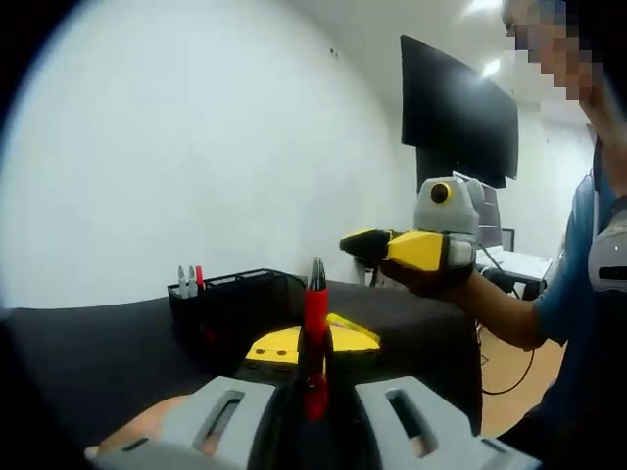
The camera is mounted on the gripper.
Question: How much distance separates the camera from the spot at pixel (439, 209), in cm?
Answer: Estimated at 19.8 centimetres.

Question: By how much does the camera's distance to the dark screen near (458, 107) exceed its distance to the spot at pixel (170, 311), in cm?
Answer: About 5.9 centimetres further away.

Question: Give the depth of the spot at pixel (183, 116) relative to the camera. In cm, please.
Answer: It's 45.2 centimetres away.

